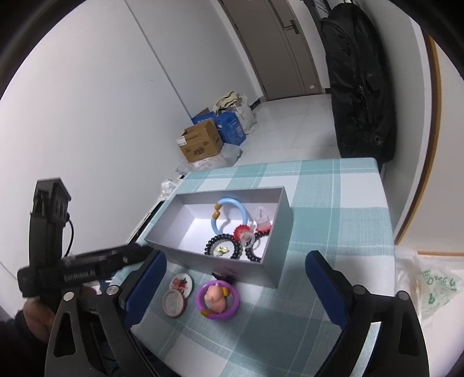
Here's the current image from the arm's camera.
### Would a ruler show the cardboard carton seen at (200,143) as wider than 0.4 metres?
No

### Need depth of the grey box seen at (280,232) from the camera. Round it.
It's about 0.18 metres away.

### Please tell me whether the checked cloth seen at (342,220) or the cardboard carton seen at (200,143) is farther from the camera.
The cardboard carton is the more distant one.

